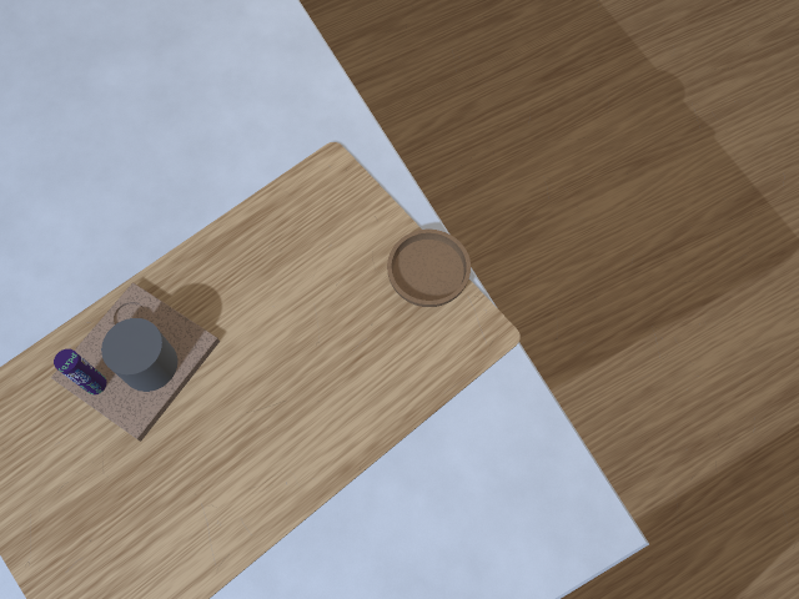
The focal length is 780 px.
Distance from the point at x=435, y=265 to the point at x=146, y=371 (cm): 24
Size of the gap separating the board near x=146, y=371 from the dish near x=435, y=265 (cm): 14
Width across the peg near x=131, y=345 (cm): 4
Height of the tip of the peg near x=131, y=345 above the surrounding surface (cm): 4
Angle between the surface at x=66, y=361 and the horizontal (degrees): 1
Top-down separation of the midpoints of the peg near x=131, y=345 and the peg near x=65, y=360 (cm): 4
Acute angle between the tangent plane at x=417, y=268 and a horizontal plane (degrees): 0
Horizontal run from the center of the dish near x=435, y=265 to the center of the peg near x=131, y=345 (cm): 23
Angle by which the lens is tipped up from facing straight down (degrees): 23
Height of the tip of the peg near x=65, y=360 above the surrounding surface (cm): 6
